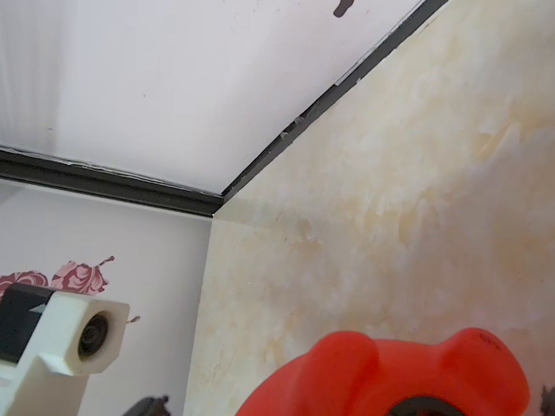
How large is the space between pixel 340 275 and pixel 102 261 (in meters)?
0.473

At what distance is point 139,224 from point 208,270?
135 millimetres

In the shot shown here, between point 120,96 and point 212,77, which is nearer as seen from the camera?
point 212,77

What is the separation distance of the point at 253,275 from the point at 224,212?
193mm

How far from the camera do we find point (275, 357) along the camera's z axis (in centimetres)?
34.4

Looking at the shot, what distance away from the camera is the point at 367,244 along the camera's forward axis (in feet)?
0.813

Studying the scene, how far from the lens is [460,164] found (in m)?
0.185

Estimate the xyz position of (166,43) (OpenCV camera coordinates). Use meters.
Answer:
(-0.094, -0.137, 0.378)

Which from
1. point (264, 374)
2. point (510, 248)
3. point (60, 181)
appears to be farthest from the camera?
point (60, 181)

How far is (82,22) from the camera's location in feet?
1.214

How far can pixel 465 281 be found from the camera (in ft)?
0.557

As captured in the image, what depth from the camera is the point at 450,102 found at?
0.199m

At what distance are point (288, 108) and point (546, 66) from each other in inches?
11.90

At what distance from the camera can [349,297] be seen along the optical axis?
257mm

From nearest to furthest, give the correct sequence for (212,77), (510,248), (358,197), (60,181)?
(510,248) → (358,197) → (212,77) → (60,181)

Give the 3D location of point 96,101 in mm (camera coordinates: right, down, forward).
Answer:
(-190, -110, 480)

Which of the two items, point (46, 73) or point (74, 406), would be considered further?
point (46, 73)

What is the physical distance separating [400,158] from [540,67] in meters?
0.094

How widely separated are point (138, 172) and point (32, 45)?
246 mm

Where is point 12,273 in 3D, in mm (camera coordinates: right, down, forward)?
(-336, 78, 608)

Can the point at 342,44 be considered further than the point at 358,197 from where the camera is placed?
Yes

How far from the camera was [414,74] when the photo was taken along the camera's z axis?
0.233m

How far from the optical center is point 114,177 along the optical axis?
0.641m
